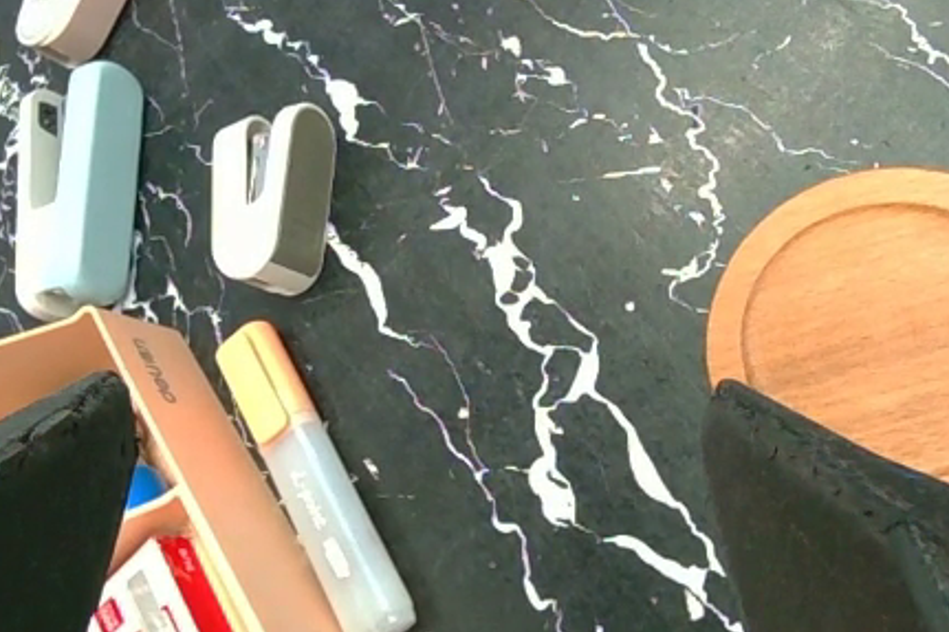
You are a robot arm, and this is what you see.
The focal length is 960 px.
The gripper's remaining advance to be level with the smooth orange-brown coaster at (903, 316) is 60 mm.
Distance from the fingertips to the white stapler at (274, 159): 193 mm.
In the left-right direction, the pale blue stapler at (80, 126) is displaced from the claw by 139 mm left.
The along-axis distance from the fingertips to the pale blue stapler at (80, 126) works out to 212 mm.
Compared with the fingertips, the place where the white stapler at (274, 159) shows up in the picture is higher.
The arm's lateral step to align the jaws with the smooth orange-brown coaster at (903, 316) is 119 mm right.
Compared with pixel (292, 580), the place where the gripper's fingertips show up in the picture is higher.
